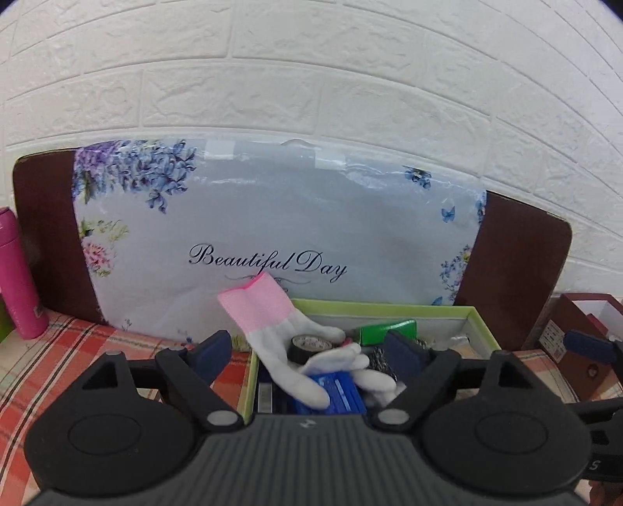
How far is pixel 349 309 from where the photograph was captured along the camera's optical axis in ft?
1.057

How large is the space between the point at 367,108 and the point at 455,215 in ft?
0.486

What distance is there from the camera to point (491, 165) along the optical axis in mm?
281

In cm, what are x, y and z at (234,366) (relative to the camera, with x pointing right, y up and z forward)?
(-8.9, -12.5, 32.9)

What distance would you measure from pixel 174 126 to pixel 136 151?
48 millimetres

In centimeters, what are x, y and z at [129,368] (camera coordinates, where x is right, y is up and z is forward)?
(-5.9, -3.5, 7.8)

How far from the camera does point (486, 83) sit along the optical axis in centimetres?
23.4

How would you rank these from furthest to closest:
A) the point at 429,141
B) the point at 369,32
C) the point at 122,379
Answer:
the point at 429,141
the point at 369,32
the point at 122,379

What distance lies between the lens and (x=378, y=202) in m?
0.278

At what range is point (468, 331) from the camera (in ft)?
1.093

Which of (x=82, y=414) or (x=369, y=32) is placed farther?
(x=369, y=32)

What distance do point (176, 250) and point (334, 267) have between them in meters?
0.173

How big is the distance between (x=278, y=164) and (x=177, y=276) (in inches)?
6.74

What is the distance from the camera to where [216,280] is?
314mm

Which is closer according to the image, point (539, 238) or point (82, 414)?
point (82, 414)

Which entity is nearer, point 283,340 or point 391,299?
point 283,340

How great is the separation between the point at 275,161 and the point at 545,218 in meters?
0.356

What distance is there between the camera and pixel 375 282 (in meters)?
0.319

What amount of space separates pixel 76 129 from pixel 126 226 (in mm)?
149

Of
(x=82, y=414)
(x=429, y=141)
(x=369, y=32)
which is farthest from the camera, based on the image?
(x=429, y=141)

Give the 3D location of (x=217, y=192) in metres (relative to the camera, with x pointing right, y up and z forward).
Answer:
(-0.088, 0.069, 0.267)

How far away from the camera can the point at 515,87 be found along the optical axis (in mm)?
232

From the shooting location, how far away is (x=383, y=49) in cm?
22.4
